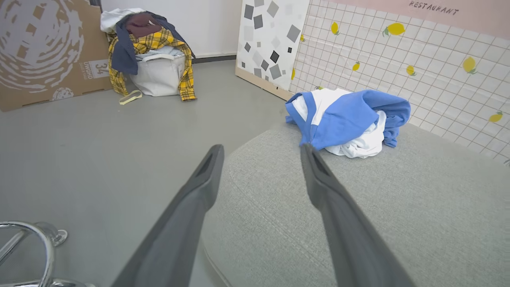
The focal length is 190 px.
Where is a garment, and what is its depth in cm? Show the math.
Position in the image: (340, 114)
Edges: (347, 91), (348, 141)
Size in pixels = √((348 − 347)² + (141 − 91)²) = 50 px
Physical size ≈ 8.9 cm
Distance from the camera = focal length × physical size ÷ size in pixels = 190 × 8.9 ÷ 50 = 33.8 cm
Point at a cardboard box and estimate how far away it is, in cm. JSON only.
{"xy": [53, 43], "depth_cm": 91.1}
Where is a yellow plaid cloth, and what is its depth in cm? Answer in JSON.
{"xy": [160, 39], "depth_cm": 102.6}
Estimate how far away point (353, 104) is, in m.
0.33
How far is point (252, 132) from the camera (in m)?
1.02
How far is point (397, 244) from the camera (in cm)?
23.4
